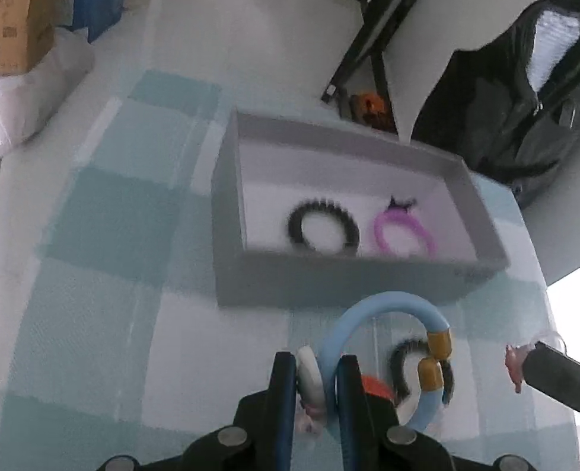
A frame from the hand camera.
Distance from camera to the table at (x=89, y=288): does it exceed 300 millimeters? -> no
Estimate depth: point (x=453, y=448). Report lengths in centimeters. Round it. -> Estimated at 19 centimeters.
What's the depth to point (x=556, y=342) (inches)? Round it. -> About 11 inches.
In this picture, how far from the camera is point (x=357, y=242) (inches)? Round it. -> Its depth is about 10 inches.
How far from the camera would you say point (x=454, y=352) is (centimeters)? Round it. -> Roughly 23 centimeters from the viewpoint.
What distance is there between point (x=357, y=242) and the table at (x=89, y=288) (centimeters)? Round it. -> Just about 17 centimeters.
